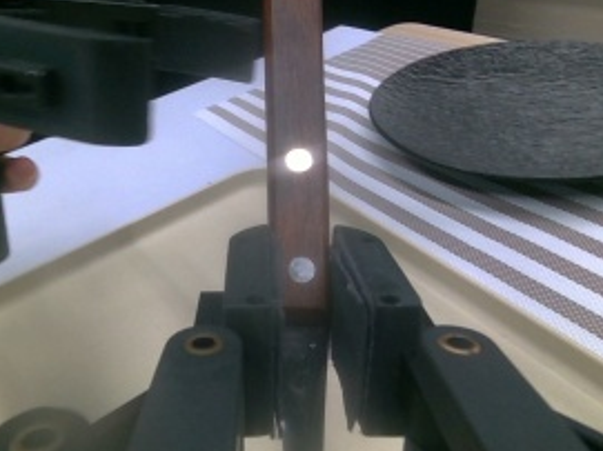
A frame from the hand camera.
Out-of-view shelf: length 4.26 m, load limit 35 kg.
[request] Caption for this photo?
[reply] Gripper holding a utensil near a dark plate
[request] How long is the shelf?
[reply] The shelf is 4.26 m long.
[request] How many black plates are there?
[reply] One black plate
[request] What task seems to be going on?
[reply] A gripper is holding a wooden-handled utensil over a cream tray.
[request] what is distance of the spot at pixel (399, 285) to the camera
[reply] 7.8 centimetres
